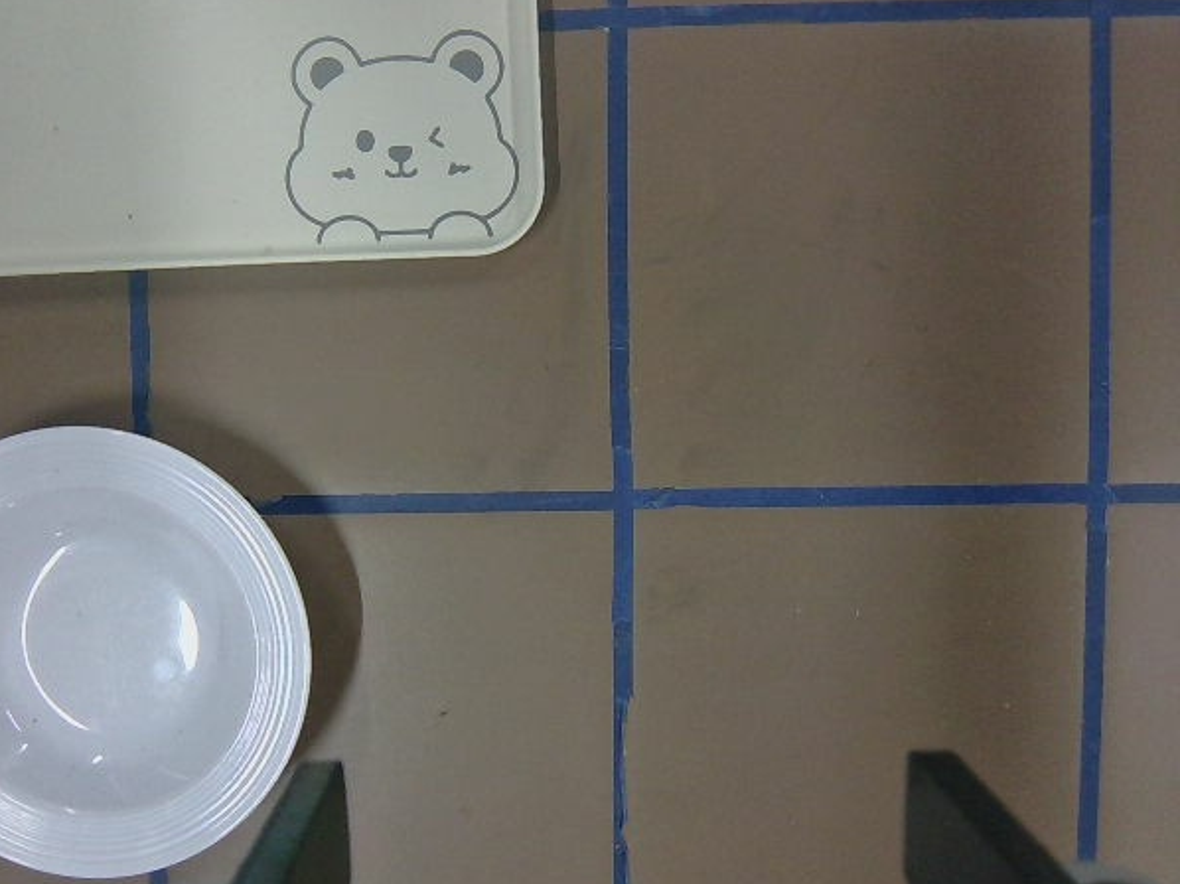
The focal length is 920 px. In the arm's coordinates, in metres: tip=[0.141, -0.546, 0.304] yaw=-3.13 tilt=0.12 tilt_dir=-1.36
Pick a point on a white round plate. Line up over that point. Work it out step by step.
White round plate: at (95, 673)
Where the gripper would land: (594, 564)
Gap right in the picture ≈ -0.259 m
Gap up in the picture ≈ -0.051 m
Picture right, in the arm's axes = (cos(yaw), sin(yaw)) = (cos(-3.13), sin(-3.13)) = (-1.000, -0.012)
Picture up, in the arm's axes = (-sin(yaw), cos(yaw)) = (0.012, -1.000)
Move = gap right × picture right + gap up × picture up = -0.259 × (-1.000, -0.012) + (-0.051) × (0.012, -1.000) = (0.258, 0.054) m
Goal = tip + move = (0.141, -0.546) + (0.258, 0.054) = (0.399, -0.492) m
Distance to move = √(0.258² + 0.054²) = 0.264 m
Lined up before moving (within 0.02 m)? 0.264 ≥ 0.02, so no
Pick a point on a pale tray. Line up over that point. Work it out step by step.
Pale tray: at (115, 131)
Where the gripper would land: (594, 564)
Gap right in the picture ≈ -0.233 m
Gap up in the picture ≈ 0.224 m
Picture right, in the arm's axes = (cos(yaw), sin(yaw)) = (cos(-3.13), sin(-3.13)) = (-1.000, -0.012)
Picture up, in the arm's axes = (-sin(yaw), cos(yaw)) = (0.012, -1.000)
Move = gap right × picture right + gap up × picture up = -0.233 × (-1.000, -0.012) + 0.224 × (0.012, -1.000) = (0.236, -0.221) m
Goal = tip + move = (0.141, -0.546) + (0.236, -0.221) = (0.377, -0.767) m
Distance to move = √(0.236² + (-0.221)²) = 0.323 m
Lined up before moving (within 0.02 m)? 0.323 ≥ 0.02, so no
